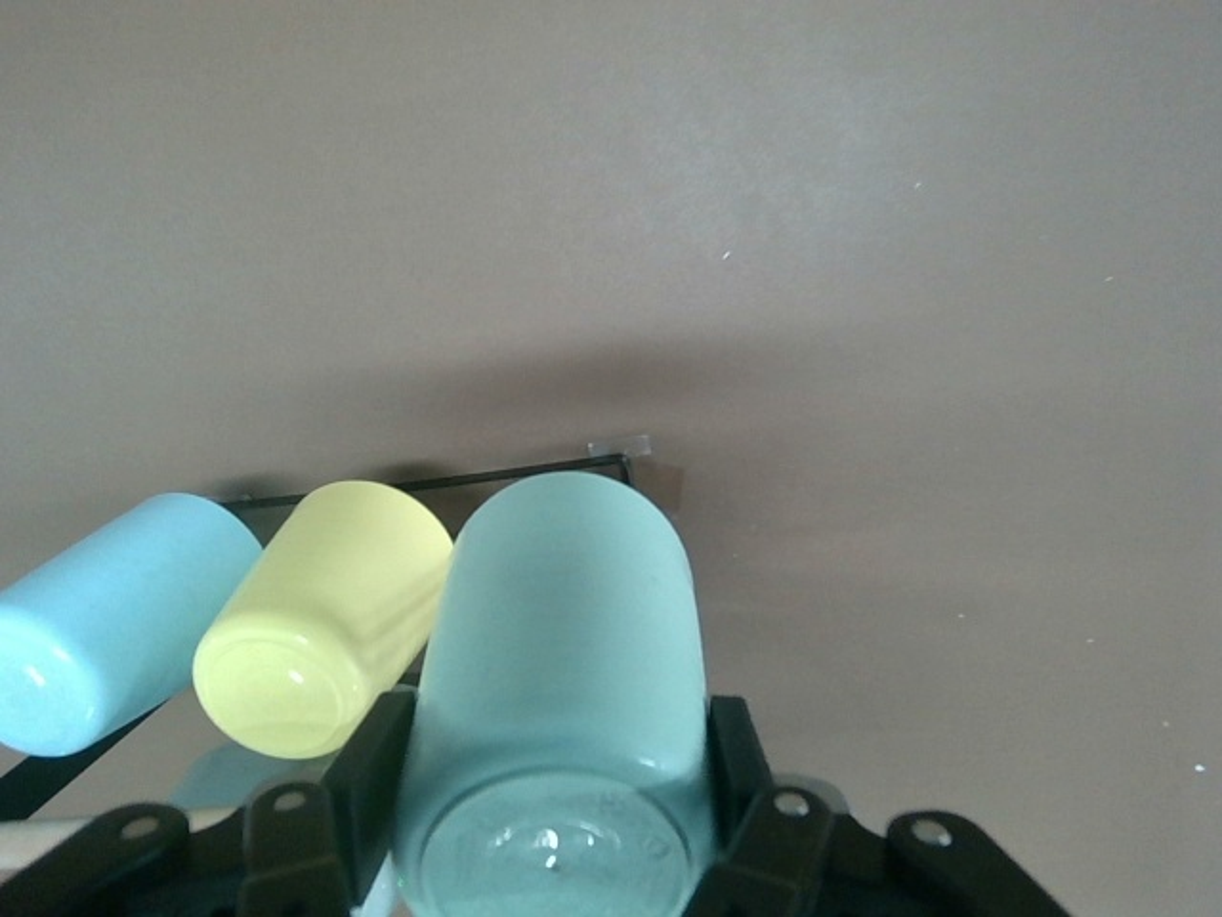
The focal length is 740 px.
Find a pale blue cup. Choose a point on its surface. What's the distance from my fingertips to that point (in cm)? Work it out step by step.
Where the fingertips would meet: pixel (567, 730), depth ~ 16.4 cm
Pale blue cup: pixel (104, 625), depth ~ 24.2 cm
Forward = object depth - fingertip depth = 24.2 - 16.4 = 7.8 cm
Right of the fingertips ~ -15.9 cm
Down from the fingertips ~ -0.5 cm
Total distance = sqrt(forward**2 + right**2 + down**2) = sqrt(7.8**2 + (-15.9)**2 + (-0.5)**2) = 17.7 cm
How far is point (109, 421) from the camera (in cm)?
38.0
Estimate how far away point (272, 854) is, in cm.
10.1
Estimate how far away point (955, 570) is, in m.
0.374
